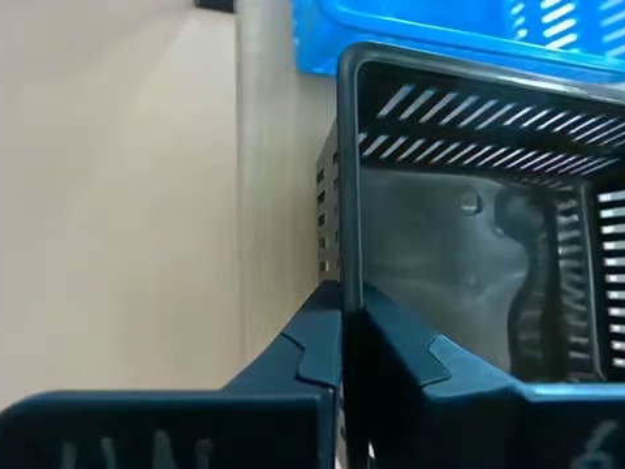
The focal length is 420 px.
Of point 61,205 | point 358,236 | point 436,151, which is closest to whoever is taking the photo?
point 358,236

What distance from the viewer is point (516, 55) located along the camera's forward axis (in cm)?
19.0

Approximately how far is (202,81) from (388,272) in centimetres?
21.1

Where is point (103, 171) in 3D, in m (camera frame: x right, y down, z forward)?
(-0.134, -0.040, 0.272)

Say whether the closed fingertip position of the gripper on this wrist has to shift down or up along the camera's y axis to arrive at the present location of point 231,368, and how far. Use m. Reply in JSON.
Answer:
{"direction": "down", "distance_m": 0.072}

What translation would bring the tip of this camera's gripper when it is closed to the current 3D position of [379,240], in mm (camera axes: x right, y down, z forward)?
(15, -16, 57)

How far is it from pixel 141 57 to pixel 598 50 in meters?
0.284

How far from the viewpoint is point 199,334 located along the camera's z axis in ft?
0.932

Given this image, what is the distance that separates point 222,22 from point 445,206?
0.749 feet

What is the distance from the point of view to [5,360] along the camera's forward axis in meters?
0.244

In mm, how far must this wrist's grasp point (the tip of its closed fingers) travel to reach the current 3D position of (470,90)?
73

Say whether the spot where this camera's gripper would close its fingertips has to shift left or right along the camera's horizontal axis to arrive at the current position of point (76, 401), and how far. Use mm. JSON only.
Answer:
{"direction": "left", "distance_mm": 30}

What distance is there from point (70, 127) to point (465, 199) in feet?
0.788

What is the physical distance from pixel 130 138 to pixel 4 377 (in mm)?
161

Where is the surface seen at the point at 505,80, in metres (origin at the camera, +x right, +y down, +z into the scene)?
(0.056, -0.045, 0.122)

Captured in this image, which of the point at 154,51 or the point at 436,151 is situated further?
the point at 154,51

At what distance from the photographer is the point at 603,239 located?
7.67 inches

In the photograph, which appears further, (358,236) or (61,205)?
(61,205)

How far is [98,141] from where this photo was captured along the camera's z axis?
0.272m

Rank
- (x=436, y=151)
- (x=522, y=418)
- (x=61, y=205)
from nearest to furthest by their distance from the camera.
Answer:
1. (x=522, y=418)
2. (x=436, y=151)
3. (x=61, y=205)

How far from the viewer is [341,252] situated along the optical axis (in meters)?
0.095

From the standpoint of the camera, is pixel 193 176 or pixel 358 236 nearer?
pixel 358 236

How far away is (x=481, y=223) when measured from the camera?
7.14 inches

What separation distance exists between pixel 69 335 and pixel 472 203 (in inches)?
9.47

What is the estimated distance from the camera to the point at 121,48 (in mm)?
282

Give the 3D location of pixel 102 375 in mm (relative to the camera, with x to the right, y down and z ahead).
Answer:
(-130, 87, 261)

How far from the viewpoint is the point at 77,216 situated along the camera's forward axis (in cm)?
26.4
